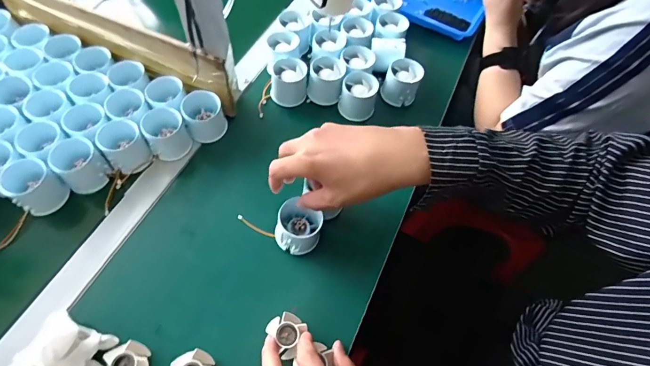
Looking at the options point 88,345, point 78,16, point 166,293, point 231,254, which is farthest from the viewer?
point 78,16

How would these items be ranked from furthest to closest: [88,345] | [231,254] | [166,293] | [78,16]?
[78,16] → [231,254] → [166,293] → [88,345]

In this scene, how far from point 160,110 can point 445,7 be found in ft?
1.893

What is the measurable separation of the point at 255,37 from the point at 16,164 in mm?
937

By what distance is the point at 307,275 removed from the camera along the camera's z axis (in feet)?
1.560

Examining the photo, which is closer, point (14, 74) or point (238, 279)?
point (238, 279)

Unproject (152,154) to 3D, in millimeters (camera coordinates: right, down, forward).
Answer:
(-236, -39, 500)

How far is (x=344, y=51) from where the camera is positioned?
58.2cm

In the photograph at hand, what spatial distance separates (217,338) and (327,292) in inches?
5.55

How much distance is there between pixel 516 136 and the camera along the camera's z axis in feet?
1.276

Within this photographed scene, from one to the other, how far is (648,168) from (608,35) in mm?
184

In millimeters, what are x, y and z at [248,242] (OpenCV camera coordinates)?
(-98, 76, 474)

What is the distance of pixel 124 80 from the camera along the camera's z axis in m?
0.545

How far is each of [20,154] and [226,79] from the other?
0.270 meters

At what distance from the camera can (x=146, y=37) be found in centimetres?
49.0

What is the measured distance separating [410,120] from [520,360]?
1.451 feet

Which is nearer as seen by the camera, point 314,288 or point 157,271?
point 157,271

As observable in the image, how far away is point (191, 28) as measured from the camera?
43.1 centimetres

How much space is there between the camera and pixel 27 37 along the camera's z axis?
556 mm

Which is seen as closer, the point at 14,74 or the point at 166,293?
the point at 166,293

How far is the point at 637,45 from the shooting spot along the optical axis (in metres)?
0.428

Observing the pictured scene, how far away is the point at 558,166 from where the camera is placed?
1.215 feet

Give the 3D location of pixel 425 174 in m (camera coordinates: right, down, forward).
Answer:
(0.089, -0.008, 0.330)
